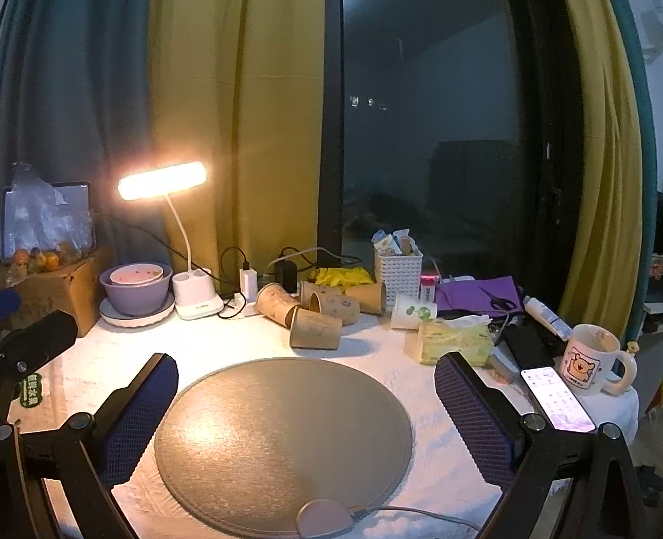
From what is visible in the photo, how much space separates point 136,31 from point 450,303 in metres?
0.866

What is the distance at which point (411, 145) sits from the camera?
824 millimetres

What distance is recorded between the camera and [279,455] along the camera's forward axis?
12.09 inches

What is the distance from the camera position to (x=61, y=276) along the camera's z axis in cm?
41.5

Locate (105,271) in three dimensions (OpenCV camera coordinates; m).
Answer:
(-0.489, 0.007, 0.562)

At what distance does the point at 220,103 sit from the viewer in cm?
55.5

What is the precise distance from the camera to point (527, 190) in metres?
1.007

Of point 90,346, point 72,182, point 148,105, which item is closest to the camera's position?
point 90,346

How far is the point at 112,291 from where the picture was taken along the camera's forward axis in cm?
51.8

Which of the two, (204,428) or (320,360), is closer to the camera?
(204,428)

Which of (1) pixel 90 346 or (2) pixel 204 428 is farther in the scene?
(1) pixel 90 346

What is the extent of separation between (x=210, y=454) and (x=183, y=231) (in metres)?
0.437

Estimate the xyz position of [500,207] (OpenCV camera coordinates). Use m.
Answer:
(0.627, -0.221, 1.034)

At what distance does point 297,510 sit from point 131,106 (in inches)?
28.40

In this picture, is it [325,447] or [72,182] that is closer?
[325,447]

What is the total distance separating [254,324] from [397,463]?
40.3 centimetres

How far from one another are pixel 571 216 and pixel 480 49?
661 mm

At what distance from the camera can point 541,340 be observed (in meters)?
0.473

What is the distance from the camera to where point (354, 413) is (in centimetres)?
37.9

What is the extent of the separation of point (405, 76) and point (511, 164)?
0.544 metres

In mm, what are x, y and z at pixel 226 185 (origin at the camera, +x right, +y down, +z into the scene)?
(-222, -179, 631)

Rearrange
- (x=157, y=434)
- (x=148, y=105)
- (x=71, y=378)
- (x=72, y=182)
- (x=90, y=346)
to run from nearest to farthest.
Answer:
(x=157, y=434) < (x=71, y=378) < (x=90, y=346) < (x=148, y=105) < (x=72, y=182)

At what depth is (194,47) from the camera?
0.466m
